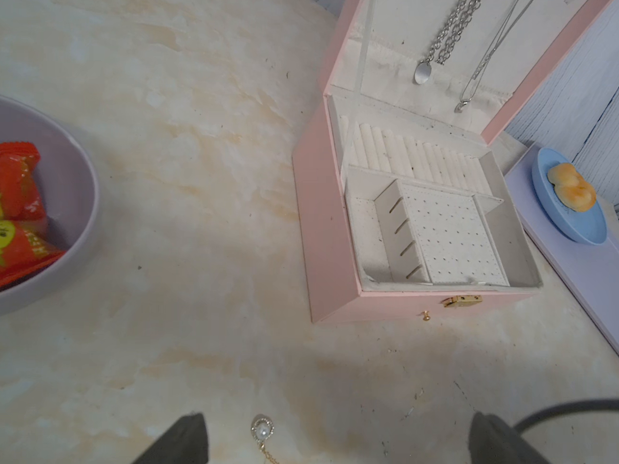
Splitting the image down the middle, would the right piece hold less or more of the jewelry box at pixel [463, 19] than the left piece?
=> More
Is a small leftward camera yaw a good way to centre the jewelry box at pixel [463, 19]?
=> No
